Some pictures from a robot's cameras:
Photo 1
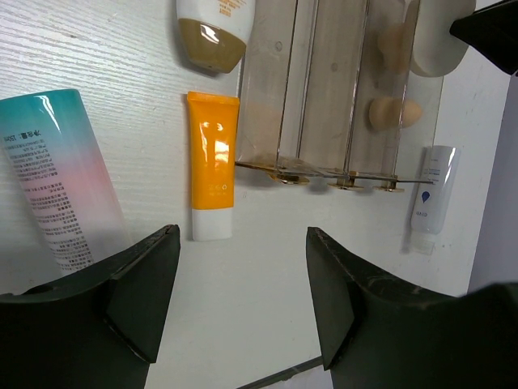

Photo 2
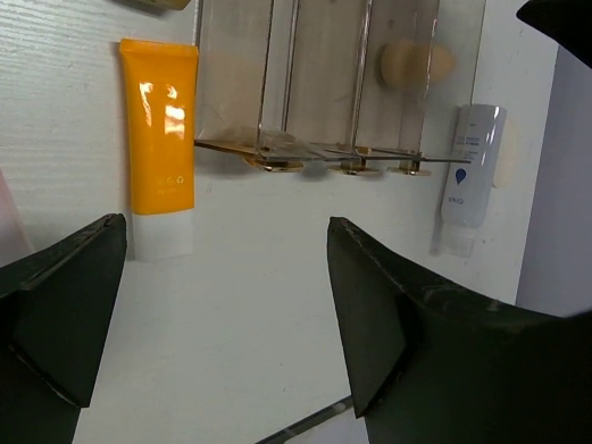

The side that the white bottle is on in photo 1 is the right.
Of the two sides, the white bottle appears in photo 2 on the right.
